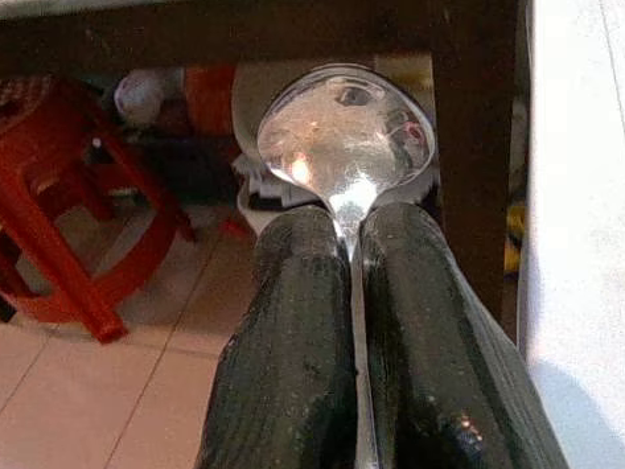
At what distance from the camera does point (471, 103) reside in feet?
1.433

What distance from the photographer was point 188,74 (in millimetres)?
1119

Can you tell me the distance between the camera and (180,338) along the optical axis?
1.067 metres

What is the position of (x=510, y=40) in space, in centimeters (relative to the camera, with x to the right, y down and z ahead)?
(14.6, -14.3, 38.1)

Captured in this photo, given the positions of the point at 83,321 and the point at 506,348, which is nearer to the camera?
the point at 506,348

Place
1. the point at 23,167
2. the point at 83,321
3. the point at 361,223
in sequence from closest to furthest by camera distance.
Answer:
the point at 361,223
the point at 23,167
the point at 83,321

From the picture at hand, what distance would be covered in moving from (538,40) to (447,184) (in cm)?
29.3

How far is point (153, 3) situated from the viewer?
1.389ft

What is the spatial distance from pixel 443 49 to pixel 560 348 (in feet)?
1.062

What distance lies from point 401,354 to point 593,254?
0.353 feet

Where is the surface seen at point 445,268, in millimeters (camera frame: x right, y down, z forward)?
(18, 5, 74)

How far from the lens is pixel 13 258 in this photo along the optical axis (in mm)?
1104

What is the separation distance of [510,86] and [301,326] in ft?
1.326

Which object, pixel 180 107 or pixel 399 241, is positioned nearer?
pixel 399 241

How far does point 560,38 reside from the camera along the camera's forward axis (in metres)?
0.221

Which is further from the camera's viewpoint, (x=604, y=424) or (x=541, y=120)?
(x=541, y=120)

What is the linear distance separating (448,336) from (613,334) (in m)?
0.089

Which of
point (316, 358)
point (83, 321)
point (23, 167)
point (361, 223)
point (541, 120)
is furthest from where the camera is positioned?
point (83, 321)

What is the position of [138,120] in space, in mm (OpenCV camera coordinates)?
(-389, -254, 1162)

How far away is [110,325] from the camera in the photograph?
41.65 inches

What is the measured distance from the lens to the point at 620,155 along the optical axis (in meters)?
0.169

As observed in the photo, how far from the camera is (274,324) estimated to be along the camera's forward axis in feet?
0.217

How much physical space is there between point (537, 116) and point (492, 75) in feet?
0.787
